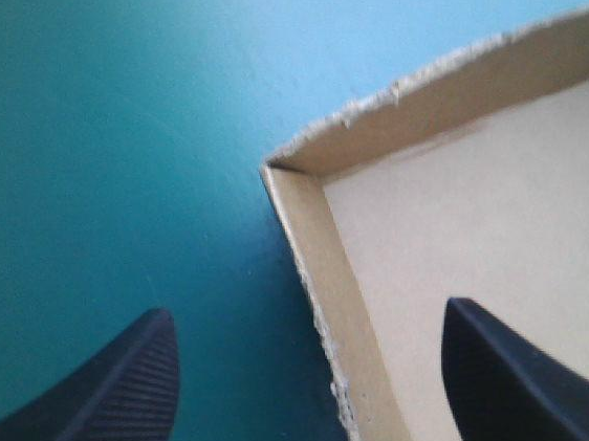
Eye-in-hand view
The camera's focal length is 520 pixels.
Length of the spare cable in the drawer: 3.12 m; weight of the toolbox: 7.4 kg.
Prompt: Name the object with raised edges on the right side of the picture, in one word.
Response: box

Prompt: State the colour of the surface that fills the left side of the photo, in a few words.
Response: dark teal blue

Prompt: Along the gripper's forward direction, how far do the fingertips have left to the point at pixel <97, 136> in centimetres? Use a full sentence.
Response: Only counting the approach direction, the point at pixel <97, 136> is forward of the fingertip plane by 19.9 cm.

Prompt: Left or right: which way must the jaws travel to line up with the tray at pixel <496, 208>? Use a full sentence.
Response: To line up with the tray at pixel <496, 208>, the gripper must shift right.

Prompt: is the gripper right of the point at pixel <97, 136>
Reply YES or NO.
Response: YES

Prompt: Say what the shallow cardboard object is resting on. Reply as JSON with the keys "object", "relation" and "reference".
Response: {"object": "shallow cardboard box", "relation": "on", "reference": "teal surface"}

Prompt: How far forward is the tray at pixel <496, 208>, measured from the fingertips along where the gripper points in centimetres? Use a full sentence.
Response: Depth-wise, along the approach, the tray at pixel <496, 208> lies in front of the fingers by 17.8 cm.

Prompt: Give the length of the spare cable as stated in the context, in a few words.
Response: 3.12 m

